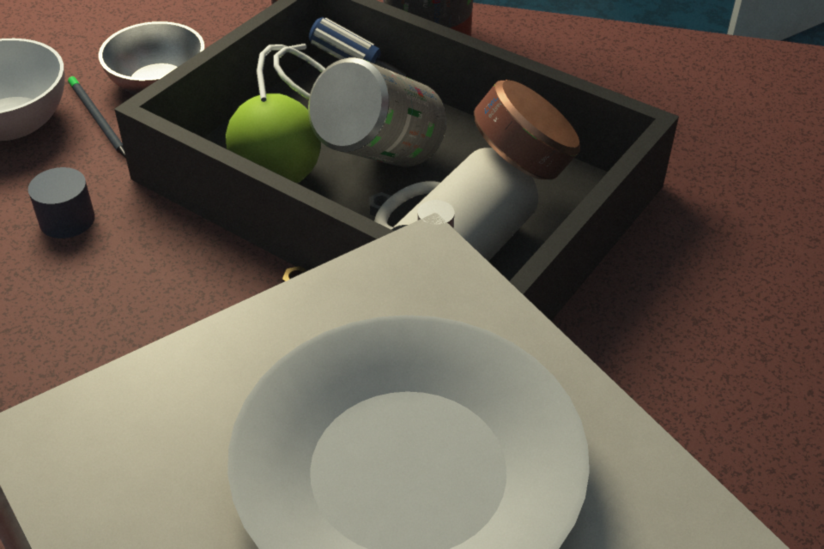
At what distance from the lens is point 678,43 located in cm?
108.4

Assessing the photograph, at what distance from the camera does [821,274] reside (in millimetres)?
852

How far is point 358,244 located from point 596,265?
0.20 metres

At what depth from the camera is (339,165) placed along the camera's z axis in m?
0.94

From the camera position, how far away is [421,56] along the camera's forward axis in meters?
0.99

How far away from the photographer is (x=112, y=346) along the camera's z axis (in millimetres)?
794

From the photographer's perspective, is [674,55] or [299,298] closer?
[299,298]

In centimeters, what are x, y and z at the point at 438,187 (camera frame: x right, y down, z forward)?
(2.0, -6.7, 82.7)

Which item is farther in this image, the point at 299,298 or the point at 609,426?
the point at 299,298

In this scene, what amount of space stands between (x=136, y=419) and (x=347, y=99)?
42.3 centimetres

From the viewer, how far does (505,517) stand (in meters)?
0.43

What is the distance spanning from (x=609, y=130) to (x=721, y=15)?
1558mm

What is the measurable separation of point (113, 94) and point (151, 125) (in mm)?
180

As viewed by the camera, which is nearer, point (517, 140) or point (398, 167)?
point (517, 140)

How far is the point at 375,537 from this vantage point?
1.414 feet

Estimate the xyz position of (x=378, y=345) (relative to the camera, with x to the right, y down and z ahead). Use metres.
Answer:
(-0.015, 0.032, 0.489)

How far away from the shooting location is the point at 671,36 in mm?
1093

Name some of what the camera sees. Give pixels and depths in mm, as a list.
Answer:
- can (376,113): 828 mm
